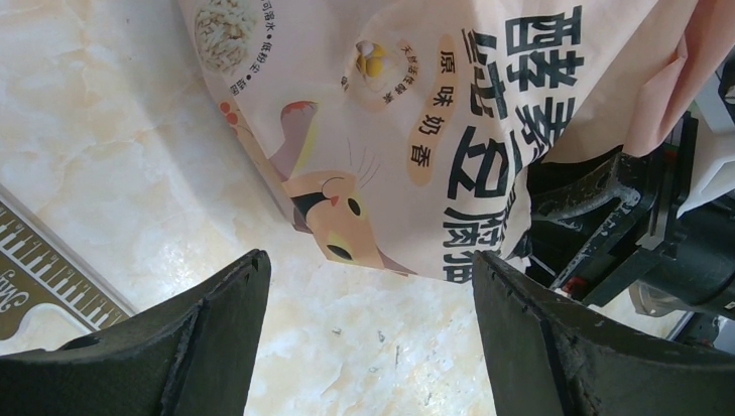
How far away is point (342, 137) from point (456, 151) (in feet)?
0.158

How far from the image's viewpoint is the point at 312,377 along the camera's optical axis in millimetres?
293

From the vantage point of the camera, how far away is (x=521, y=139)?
5.64 inches

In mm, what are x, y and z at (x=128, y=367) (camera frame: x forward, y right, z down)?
(65, -36, 24)

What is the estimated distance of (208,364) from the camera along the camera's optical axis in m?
0.096

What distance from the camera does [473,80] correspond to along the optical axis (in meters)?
0.137

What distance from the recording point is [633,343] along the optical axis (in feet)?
0.242

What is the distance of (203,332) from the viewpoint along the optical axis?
9.2 cm

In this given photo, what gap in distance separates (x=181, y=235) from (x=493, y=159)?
172mm

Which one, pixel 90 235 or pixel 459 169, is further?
pixel 90 235

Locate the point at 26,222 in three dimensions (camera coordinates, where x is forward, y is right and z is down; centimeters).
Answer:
(19.6, -15.4, 0.6)

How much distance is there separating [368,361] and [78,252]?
19.7 centimetres

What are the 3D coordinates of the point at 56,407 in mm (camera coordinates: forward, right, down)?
(52, -37, 24)

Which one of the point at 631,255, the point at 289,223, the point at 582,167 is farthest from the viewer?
the point at 289,223

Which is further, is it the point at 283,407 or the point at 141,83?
the point at 283,407

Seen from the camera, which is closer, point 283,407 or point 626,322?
point 283,407

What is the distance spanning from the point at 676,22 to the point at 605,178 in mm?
69

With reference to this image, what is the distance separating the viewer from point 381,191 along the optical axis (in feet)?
0.566

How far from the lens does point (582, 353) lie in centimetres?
7.3

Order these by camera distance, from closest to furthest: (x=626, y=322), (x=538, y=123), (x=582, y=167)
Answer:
(x=538, y=123) → (x=582, y=167) → (x=626, y=322)

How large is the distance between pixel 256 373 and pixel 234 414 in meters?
0.168

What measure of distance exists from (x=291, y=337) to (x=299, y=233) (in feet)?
0.225

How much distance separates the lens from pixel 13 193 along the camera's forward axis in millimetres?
195
